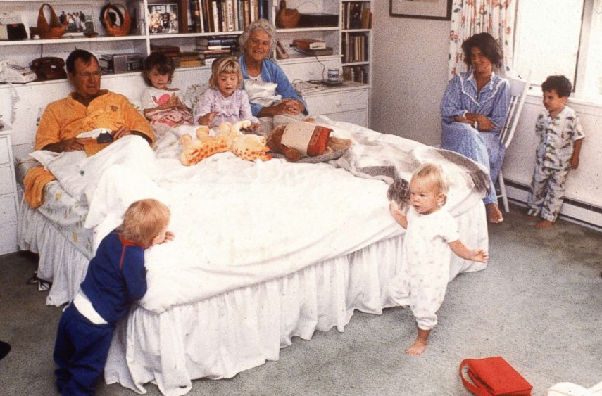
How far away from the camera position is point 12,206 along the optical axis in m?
3.52

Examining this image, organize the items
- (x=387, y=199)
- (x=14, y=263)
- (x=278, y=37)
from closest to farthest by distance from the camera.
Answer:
1. (x=387, y=199)
2. (x=14, y=263)
3. (x=278, y=37)

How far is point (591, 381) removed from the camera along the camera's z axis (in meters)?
2.40

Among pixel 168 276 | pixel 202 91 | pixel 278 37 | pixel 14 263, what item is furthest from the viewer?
pixel 278 37

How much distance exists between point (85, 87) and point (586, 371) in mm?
2983

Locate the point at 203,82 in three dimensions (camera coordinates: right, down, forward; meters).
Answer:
(-0.71, -0.83, 4.46)

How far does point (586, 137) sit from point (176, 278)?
2951mm

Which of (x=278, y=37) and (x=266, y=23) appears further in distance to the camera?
(x=278, y=37)

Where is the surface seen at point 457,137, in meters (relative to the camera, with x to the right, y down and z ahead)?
(1.02, -0.40, 4.01)

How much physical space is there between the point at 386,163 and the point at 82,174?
1494mm

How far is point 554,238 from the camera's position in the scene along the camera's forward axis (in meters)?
3.82

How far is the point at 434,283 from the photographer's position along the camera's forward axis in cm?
257

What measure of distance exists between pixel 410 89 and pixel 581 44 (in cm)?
154

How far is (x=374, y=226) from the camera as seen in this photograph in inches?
109

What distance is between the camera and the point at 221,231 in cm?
242

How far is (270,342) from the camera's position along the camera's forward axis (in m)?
2.58

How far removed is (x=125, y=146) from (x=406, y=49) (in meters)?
2.93

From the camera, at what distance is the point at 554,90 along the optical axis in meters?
3.84

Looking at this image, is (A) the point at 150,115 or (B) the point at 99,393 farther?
(A) the point at 150,115

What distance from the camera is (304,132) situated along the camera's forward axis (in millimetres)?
3319

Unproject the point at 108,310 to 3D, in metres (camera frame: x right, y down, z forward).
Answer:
(-0.68, 0.40, 2.20)

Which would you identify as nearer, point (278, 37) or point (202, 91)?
point (202, 91)

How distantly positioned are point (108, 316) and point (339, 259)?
40.2 inches
